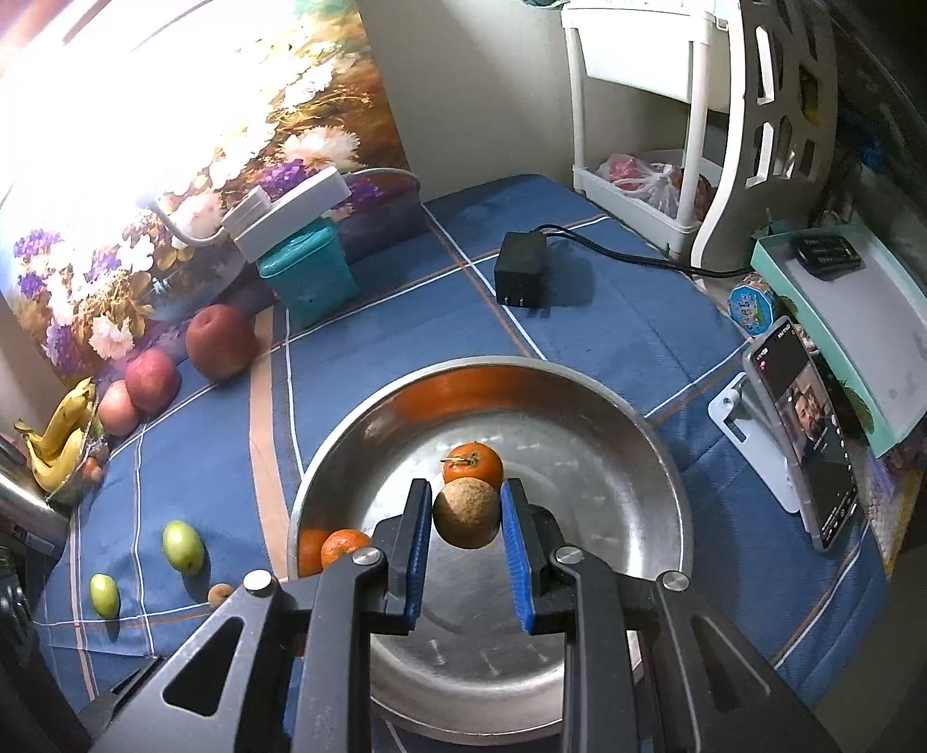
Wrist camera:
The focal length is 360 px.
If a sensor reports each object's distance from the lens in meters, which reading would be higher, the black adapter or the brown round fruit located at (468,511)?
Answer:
The black adapter
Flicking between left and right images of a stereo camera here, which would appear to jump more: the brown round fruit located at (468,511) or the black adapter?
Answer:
The brown round fruit
